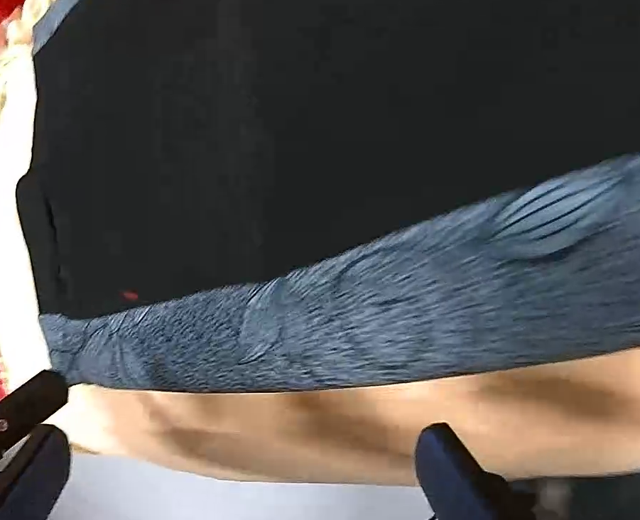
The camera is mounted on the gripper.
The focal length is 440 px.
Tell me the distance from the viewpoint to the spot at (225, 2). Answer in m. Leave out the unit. 0.207
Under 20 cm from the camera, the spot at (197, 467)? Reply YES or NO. NO
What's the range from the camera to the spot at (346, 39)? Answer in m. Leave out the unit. 0.162
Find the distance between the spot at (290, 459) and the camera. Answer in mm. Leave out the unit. 222
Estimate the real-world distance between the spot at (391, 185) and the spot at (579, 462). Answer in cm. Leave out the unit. 13.8
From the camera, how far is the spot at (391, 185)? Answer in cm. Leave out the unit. 15.3
